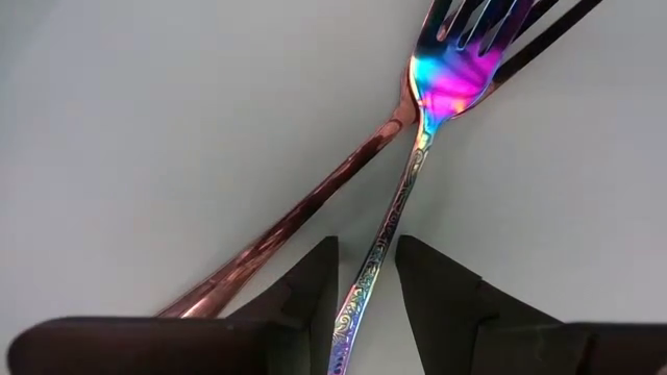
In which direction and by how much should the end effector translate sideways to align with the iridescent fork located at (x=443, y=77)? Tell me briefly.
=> It comes to 2.0 cm to the right.
